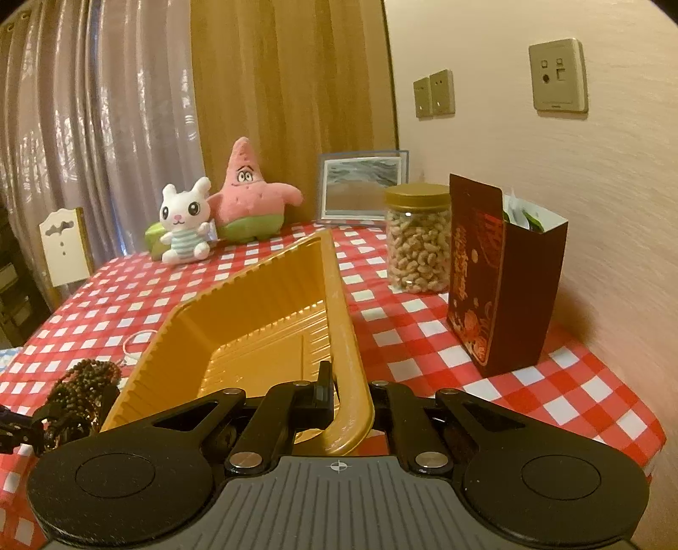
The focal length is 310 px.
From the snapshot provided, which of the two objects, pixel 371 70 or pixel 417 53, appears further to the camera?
pixel 371 70

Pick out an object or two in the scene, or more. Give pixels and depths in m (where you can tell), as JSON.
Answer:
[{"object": "beads", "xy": [81, 389], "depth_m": 0.252}, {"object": "dark red box", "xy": [500, 275], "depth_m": 0.215}, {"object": "chair", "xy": [66, 250]}]

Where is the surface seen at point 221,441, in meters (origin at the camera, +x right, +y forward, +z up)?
(-0.029, 0.069, -0.037)

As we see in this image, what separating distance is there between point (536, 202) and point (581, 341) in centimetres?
17.5

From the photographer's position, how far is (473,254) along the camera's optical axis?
249 mm

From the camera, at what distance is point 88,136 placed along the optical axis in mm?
1131

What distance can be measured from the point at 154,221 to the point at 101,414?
153.2cm

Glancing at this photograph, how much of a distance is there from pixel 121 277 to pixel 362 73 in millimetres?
754

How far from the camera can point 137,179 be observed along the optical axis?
135.6 cm

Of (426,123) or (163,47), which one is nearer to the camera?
(426,123)

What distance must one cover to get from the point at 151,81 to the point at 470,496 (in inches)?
72.44

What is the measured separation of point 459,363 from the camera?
0.934ft

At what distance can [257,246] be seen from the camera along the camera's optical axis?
26.23 inches

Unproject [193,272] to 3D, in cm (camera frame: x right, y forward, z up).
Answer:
(-28.7, 57.9, 4.0)

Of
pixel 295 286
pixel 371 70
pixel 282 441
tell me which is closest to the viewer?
pixel 282 441

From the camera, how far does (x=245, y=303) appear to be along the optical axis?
0.305m

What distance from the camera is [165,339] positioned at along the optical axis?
0.258 m

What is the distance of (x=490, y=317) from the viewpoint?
0.235 m
